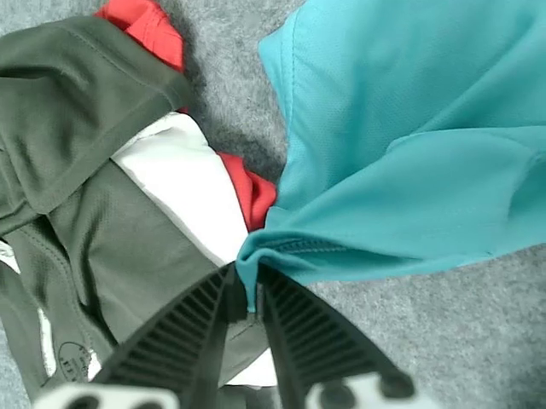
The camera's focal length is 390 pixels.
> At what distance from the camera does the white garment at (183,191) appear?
The depth is 167 mm.
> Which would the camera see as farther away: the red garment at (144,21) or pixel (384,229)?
The red garment at (144,21).
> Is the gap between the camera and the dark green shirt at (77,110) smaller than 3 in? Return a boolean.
false
